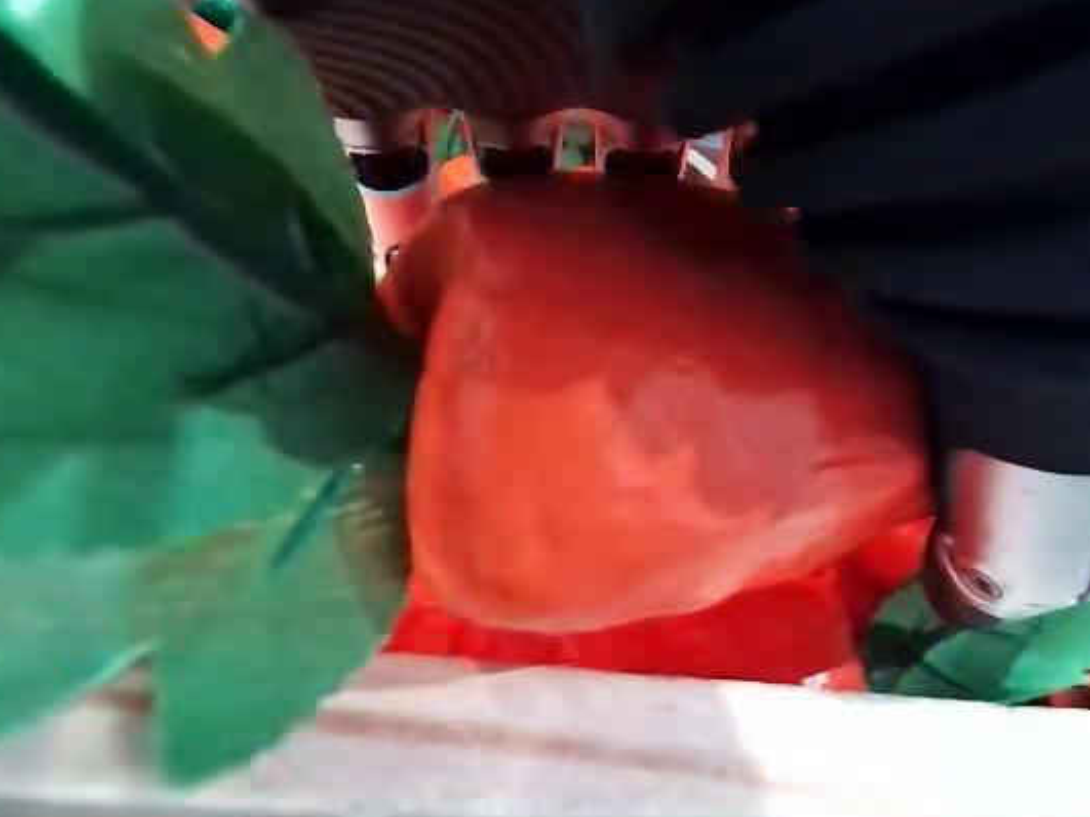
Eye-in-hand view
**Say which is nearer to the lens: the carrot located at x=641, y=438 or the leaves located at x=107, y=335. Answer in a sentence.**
The nearer to the camera, of the carrot located at x=641, y=438 and the leaves located at x=107, y=335, is the leaves.

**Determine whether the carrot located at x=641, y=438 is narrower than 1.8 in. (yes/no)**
No.

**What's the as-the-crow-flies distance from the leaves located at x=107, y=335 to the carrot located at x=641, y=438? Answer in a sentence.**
The distance from the leaves located at x=107, y=335 to the carrot located at x=641, y=438 is 2.1 in.

